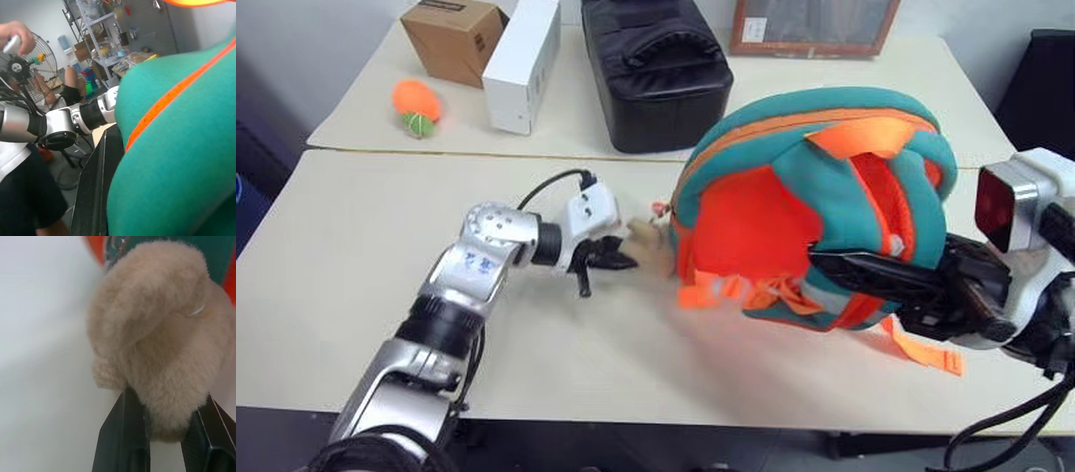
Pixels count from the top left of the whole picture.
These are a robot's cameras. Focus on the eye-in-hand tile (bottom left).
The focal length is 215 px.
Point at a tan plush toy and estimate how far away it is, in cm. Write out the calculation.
Position in the image: (163, 339)
Edge pixels: (124, 389), (203, 257)
Apparent size = √((203 - 124)² + (389 - 257)²) = 154 px
Actual size ≈ 5.1 cm
Depth = focal length · actual size / apparent size = 215 · 5.1 / 154 = 7.1 cm
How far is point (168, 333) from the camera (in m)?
0.068
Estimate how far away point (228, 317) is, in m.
0.080
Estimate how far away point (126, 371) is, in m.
0.071
